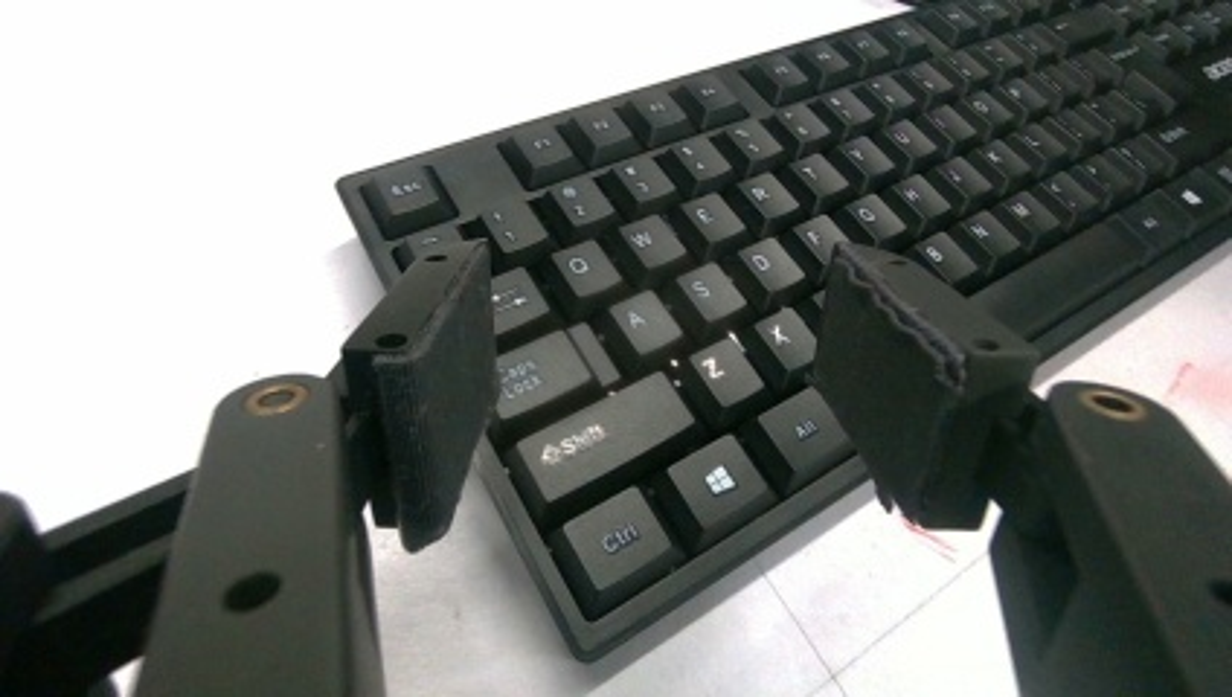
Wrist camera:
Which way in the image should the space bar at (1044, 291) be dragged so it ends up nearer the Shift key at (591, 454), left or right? Left
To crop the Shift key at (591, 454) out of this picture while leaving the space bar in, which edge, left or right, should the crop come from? Left
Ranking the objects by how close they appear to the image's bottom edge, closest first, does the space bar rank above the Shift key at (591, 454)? No
